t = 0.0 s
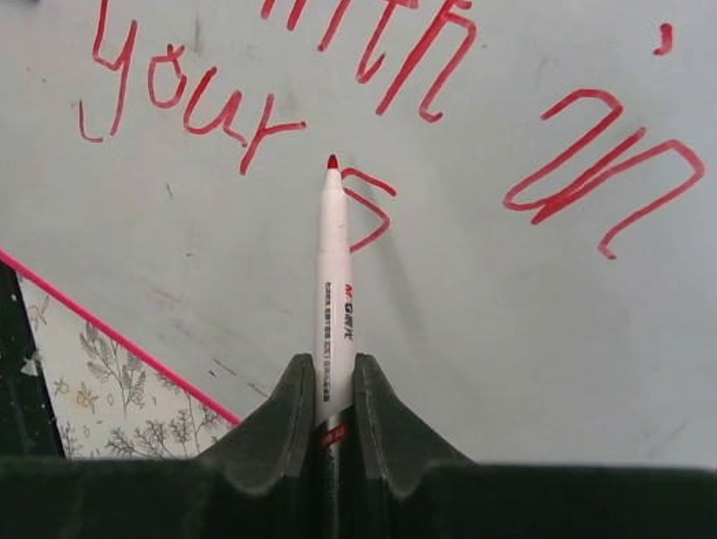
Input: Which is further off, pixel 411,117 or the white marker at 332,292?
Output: Pixel 411,117.
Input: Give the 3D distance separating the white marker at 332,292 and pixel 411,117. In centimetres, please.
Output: 6.8cm.
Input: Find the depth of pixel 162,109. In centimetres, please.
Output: 20.7cm.
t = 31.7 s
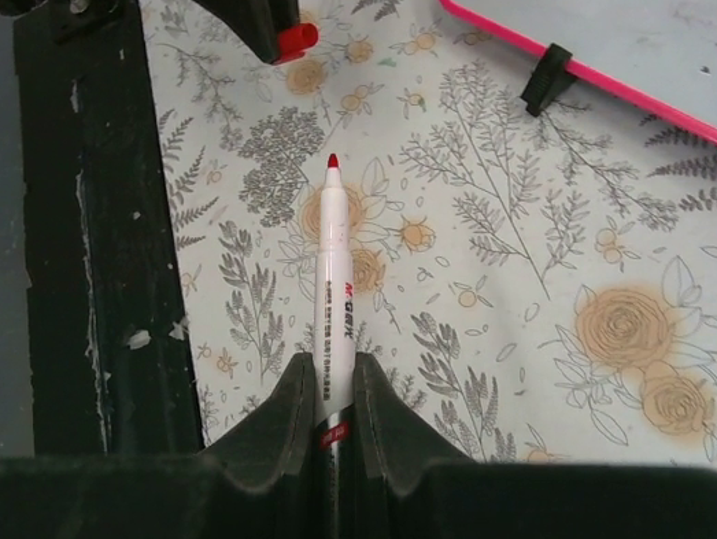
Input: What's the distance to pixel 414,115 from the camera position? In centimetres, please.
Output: 33.6cm.
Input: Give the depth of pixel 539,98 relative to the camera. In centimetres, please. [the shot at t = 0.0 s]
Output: 15.4cm.
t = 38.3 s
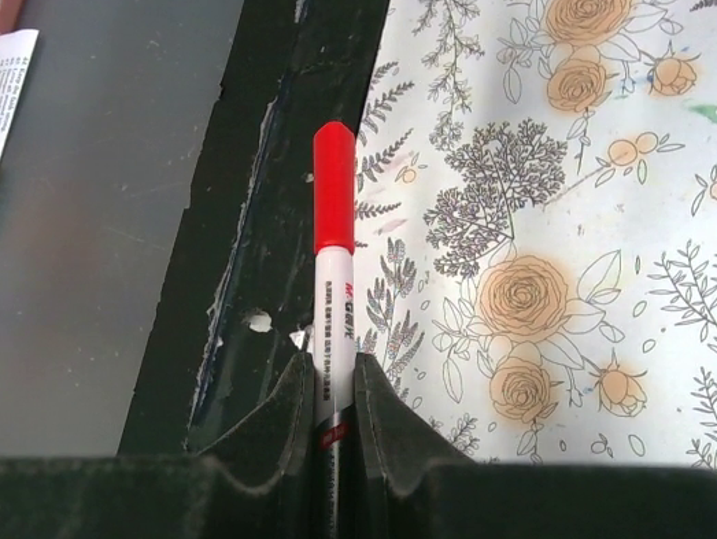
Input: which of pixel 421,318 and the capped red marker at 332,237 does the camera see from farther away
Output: Pixel 421,318.
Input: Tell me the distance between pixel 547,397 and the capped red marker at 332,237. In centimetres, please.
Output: 13.7cm.
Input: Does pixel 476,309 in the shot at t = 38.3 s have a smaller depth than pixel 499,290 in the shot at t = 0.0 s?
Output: No.
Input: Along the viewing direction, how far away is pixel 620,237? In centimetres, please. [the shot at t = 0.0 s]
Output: 16.1cm.
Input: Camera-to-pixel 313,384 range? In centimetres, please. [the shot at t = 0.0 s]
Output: 11.7cm.
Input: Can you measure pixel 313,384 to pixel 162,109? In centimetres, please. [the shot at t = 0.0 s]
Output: 14.1cm.
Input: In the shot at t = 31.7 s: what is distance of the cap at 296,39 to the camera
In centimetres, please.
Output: 25.7cm.
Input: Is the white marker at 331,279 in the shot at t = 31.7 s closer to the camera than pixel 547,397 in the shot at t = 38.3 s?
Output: Yes.
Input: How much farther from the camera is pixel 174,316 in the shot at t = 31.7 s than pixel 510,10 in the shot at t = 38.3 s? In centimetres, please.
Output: 5.1cm.
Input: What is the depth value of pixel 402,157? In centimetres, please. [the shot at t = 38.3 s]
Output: 29.6cm.
